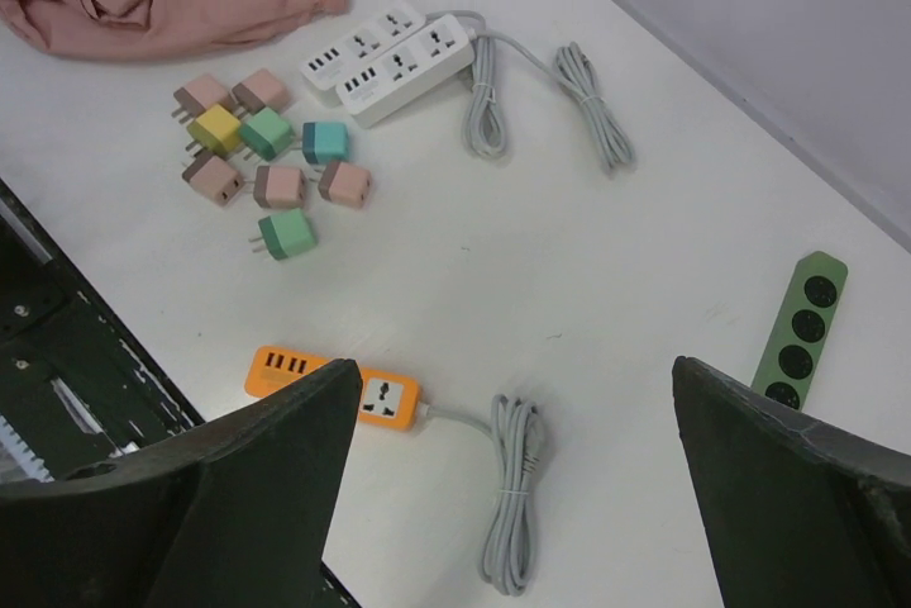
**Question:** If the camera pans left, will the orange socket strip drift toward the middle of the frame?
**Answer:** yes

**Question:** Of two statements, 'the orange socket strip is left of the centre' and 'the orange socket strip is right of the centre', which is false, the second or the first?
**Answer:** the second

**Question:** Which of the orange socket strip or the free white outlet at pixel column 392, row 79 survives longer if the picture is cropped upward from its bottom?
**Answer:** the free white outlet

